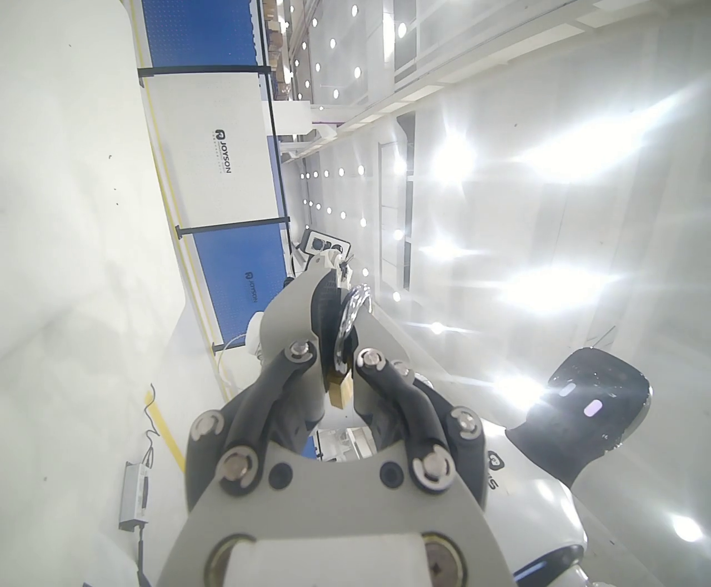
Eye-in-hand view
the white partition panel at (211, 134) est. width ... 98.0 cm.
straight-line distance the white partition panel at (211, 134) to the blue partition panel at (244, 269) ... 133.3 cm.
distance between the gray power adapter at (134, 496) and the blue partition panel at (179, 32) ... 322.5 cm.
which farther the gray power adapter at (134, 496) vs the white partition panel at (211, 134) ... The white partition panel.
